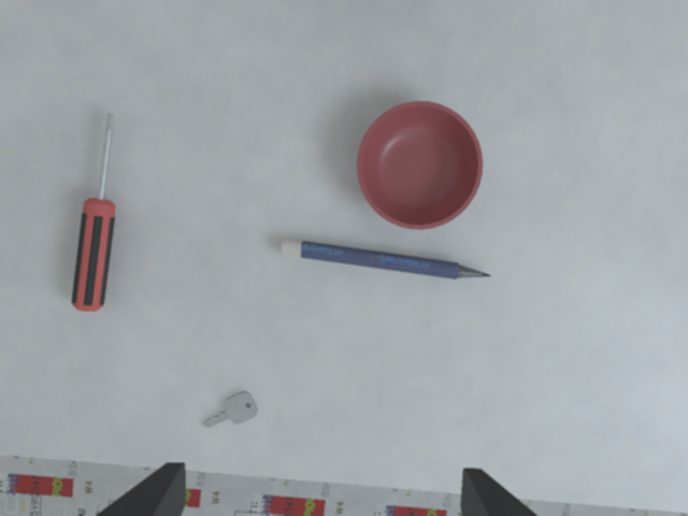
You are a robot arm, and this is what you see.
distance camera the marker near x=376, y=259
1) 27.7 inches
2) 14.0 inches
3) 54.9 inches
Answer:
2
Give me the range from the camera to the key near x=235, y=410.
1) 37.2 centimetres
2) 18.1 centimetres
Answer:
1
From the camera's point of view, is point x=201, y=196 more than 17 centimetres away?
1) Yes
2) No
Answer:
1
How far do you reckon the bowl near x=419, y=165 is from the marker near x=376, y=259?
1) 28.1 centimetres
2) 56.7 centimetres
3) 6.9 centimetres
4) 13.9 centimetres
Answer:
3
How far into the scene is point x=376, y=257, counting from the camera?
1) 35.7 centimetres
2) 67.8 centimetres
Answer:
1
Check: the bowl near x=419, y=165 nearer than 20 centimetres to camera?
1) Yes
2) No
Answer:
2
